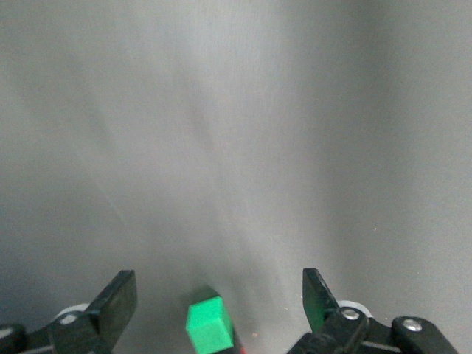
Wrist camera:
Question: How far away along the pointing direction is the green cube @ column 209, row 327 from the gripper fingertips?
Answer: Around 108 mm to go.

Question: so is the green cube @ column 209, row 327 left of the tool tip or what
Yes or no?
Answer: Yes

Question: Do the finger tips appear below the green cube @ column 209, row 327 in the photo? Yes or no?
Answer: No.

